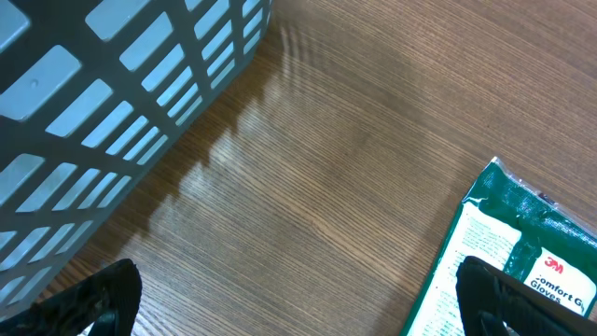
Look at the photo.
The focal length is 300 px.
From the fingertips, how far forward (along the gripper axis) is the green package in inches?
5.4 in
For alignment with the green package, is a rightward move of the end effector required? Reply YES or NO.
YES
